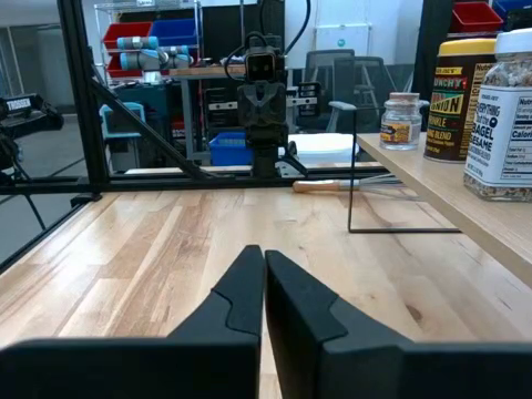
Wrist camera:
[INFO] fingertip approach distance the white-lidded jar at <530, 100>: 0.13 m.
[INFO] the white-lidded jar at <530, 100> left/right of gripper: Right.
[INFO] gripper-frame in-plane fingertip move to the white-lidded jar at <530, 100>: 0.17 m right and 0.04 m up.
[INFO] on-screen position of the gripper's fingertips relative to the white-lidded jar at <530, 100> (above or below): Below.
